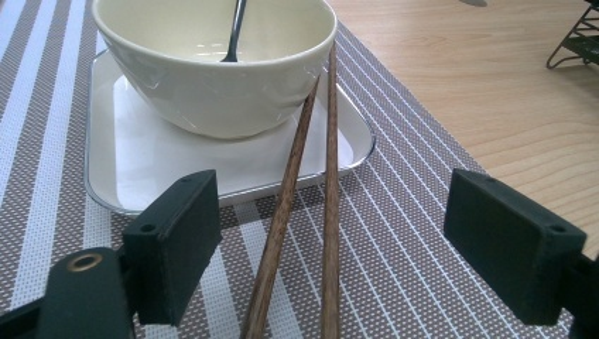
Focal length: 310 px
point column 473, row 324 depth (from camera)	0.135 meters
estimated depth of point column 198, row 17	0.199 meters
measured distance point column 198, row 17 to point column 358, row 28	0.186 meters
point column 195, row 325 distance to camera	0.120 meters
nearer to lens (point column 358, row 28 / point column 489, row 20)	point column 358, row 28
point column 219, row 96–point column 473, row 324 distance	0.151 meters
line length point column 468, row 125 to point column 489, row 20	0.257 meters
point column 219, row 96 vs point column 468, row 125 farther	point column 468, row 125
